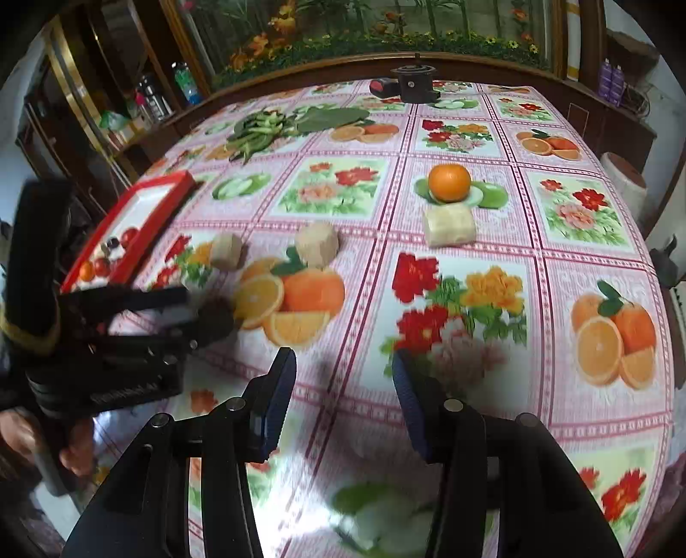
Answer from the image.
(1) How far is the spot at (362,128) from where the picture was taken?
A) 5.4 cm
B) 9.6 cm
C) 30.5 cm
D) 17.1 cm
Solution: C)
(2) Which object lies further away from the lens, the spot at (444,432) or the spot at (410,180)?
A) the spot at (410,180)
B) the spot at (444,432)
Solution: A)
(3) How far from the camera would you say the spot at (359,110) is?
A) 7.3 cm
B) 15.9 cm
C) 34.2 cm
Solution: C)
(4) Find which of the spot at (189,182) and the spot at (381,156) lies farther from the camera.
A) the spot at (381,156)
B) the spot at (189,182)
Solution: B)
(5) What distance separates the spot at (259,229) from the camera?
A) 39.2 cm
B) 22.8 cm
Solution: B)
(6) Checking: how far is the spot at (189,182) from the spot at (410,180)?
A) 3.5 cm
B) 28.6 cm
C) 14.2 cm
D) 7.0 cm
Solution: B)
